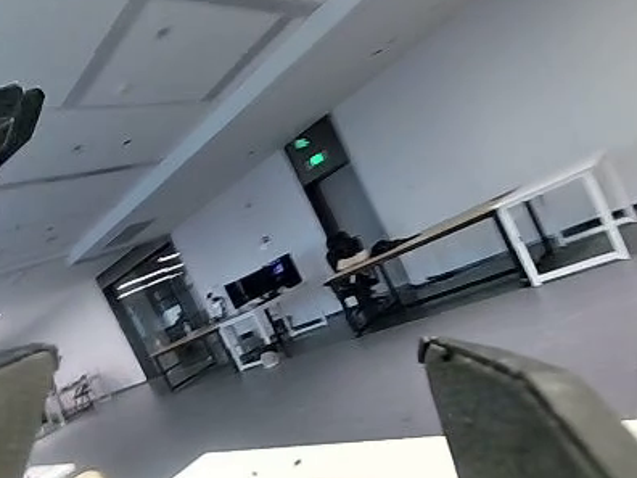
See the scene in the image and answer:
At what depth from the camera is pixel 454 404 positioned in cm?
8.5

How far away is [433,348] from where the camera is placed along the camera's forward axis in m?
0.094

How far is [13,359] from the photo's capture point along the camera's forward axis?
0.073 m

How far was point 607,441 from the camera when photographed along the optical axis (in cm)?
5.8

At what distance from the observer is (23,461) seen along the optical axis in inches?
2.88

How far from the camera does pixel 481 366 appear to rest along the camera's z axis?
76mm
